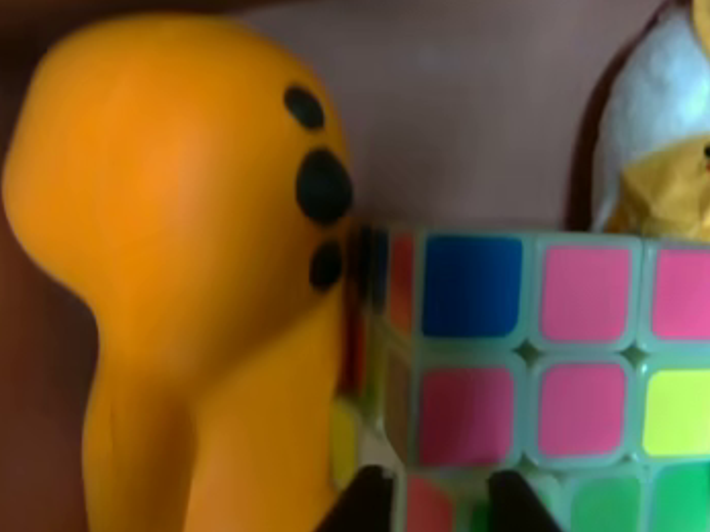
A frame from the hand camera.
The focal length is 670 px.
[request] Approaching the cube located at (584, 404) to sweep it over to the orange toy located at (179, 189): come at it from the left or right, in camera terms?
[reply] Right.
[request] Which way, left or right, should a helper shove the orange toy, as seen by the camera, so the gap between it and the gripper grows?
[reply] Left.
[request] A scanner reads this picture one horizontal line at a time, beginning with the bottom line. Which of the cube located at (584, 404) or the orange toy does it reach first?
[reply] The cube.
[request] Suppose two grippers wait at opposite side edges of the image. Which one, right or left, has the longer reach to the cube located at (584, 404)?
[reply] Left.
